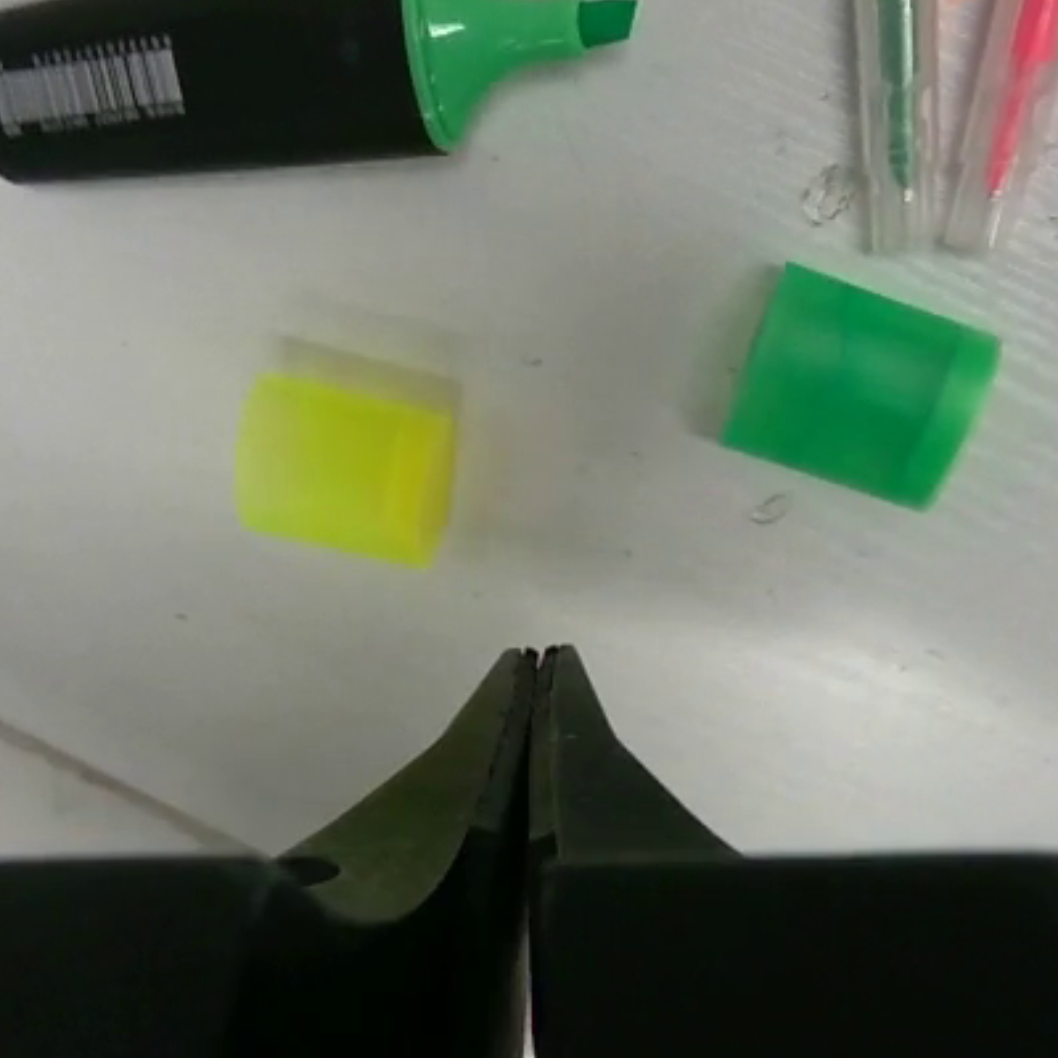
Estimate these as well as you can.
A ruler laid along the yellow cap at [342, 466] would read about 4 cm.
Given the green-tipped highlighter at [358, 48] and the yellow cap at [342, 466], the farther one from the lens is the yellow cap.
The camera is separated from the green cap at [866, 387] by 14 cm.
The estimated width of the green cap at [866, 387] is 3 cm.
